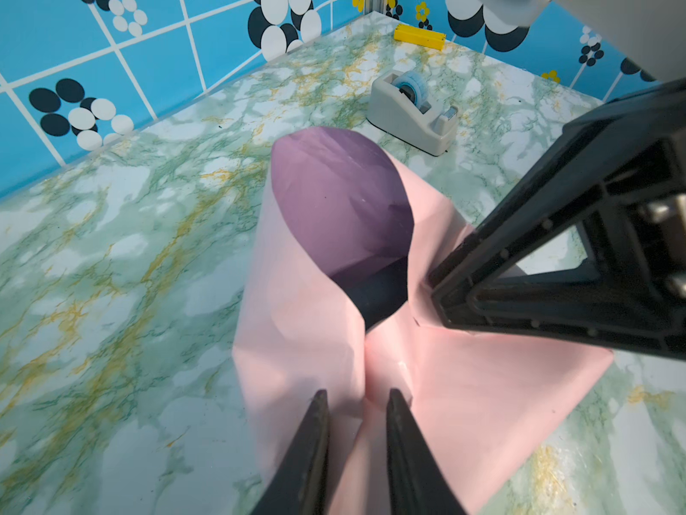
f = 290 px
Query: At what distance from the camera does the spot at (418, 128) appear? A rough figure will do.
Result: 344 mm
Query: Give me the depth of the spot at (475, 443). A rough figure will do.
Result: 96 mm
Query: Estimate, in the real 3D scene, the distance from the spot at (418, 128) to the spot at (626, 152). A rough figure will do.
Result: 306 mm
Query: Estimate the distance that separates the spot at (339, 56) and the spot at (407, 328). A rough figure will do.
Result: 515 mm
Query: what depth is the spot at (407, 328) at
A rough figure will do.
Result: 112 mm
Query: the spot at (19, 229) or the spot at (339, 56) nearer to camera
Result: the spot at (19, 229)
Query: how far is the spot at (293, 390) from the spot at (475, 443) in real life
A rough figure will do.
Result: 62 mm
